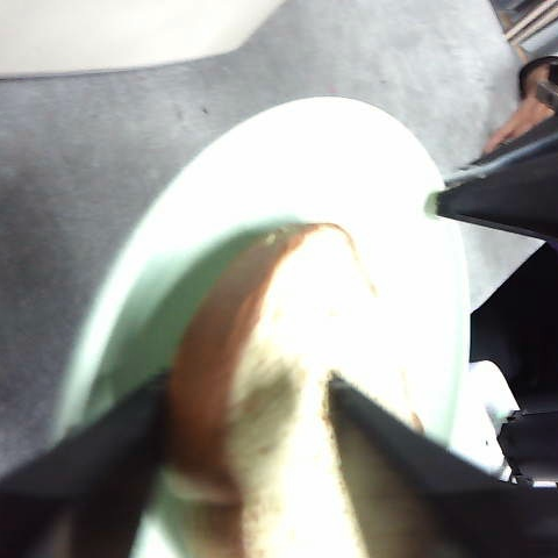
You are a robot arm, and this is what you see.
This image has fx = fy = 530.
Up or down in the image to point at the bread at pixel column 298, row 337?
up
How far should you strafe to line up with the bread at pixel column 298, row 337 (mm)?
right by 12
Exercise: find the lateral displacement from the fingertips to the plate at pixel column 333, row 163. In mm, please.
right by 28
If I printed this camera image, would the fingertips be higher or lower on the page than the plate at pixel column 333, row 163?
lower
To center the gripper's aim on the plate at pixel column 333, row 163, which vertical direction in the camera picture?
up
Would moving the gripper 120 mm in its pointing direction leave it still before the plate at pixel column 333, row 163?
no
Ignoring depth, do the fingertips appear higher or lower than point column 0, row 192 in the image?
lower
